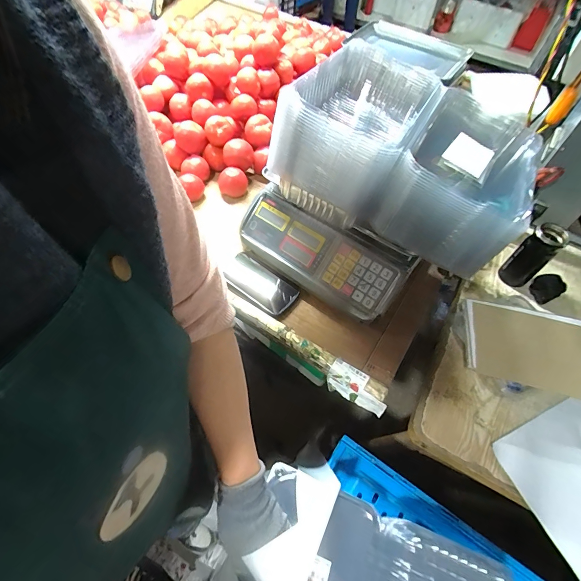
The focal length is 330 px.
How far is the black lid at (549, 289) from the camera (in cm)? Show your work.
Opposite edges: (530, 295), (562, 278)
True size ≈ 7.6 cm
Size in pixels = √((562 − 530)² + (295 − 278)²) = 36 px
Depth = focal length × true size ÷ size in pixels = 330 × 7.6 ÷ 36 = 69.7 cm
